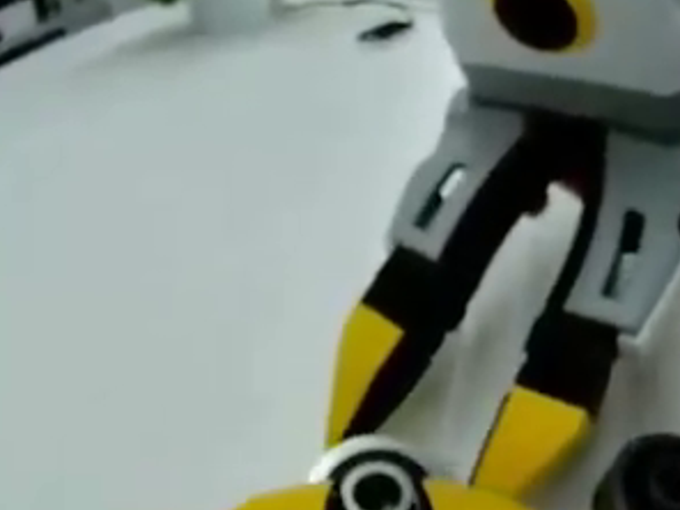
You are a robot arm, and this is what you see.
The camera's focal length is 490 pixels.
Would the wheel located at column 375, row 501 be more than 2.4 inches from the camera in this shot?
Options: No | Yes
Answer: Yes
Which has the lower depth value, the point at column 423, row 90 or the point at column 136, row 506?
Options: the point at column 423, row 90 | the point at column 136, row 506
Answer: the point at column 136, row 506
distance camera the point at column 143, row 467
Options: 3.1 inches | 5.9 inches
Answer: 5.9 inches
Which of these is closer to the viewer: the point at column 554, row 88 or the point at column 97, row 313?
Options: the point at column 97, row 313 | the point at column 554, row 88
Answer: the point at column 554, row 88
